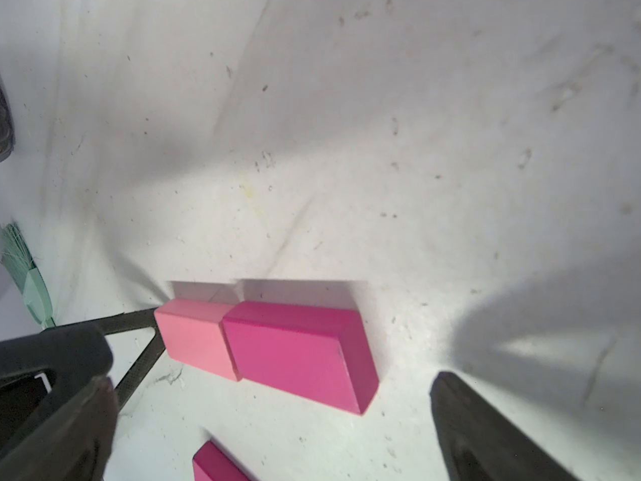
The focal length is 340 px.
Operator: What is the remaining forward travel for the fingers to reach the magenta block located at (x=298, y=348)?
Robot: 2.3cm in the pointing direction.
